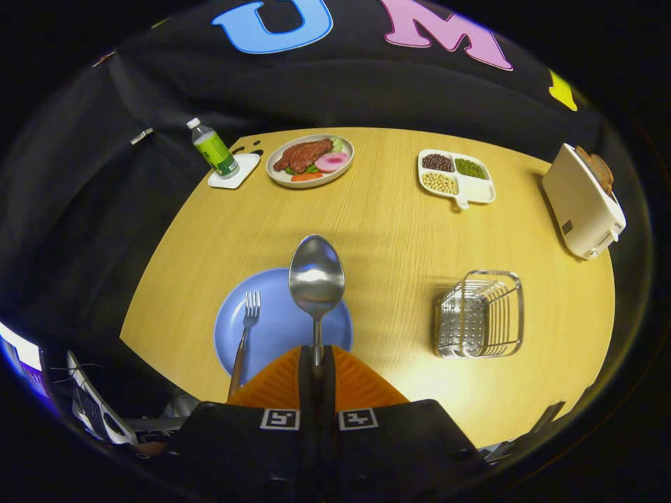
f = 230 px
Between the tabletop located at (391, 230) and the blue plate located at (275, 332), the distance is ten inches.
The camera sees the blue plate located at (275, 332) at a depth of twelve inches.
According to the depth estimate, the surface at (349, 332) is eleven inches from the camera.
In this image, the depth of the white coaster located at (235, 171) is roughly twenty-two inches.
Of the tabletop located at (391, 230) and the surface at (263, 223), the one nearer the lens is the tabletop located at (391, 230).
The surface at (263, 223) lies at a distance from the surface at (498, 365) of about twenty inches.
